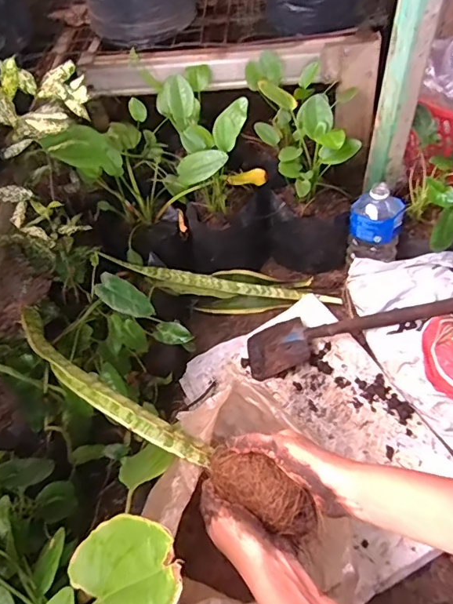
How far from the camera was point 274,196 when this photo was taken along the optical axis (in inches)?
37.62

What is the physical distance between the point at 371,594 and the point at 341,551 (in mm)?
240

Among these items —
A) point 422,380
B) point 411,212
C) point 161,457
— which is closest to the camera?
point 161,457

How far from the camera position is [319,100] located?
843 millimetres

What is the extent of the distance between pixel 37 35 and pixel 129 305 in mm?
755

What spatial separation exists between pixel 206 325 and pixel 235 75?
0.509 metres

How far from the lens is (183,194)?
94.9 centimetres

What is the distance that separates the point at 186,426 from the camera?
55.3cm

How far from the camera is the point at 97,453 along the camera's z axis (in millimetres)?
674

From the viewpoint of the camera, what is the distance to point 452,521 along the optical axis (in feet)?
1.284

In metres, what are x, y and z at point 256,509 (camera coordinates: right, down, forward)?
(0.027, 0.187, 0.442)

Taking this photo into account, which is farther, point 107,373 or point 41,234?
point 107,373

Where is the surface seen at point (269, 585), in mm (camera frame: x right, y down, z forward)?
(34, 228, 395)

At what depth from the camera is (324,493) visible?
43.0cm

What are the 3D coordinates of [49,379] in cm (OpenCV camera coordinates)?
(-26.9, 11.7, 73.5)

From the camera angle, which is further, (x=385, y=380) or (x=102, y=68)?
(x=102, y=68)

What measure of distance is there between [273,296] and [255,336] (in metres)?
0.090

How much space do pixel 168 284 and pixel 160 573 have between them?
1.995 ft

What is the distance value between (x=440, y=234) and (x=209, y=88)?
1.744 ft

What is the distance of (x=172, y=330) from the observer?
0.753m

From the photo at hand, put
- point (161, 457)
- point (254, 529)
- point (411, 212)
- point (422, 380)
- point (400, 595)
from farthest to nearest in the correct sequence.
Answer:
point (411, 212) → point (422, 380) → point (400, 595) → point (161, 457) → point (254, 529)

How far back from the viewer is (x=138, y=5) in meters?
0.879
